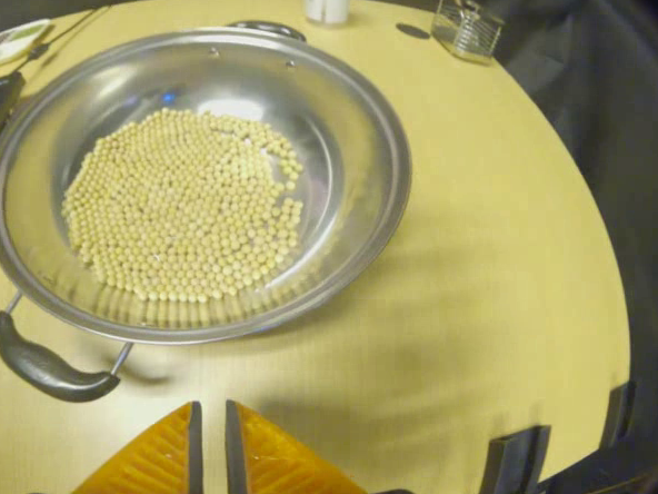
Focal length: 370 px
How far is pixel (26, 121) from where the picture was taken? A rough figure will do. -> around 18 cm
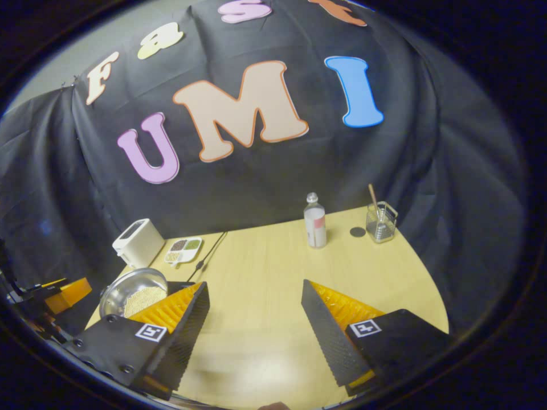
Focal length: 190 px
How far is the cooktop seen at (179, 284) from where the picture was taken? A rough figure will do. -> around 43 cm
